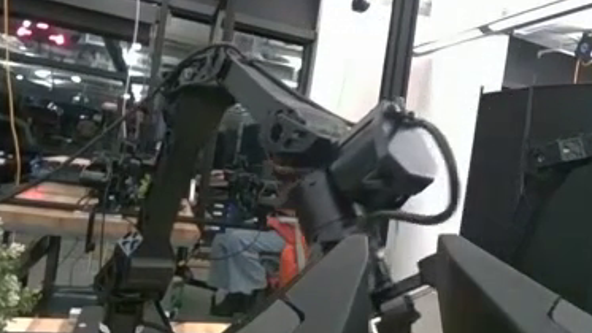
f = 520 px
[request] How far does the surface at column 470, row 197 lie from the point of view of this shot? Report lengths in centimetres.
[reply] About 286.8 cm.
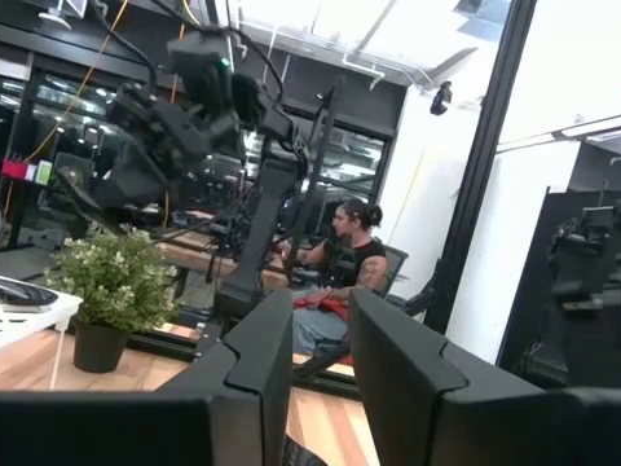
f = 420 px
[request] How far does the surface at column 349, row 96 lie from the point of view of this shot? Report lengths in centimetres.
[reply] About 434.3 cm.
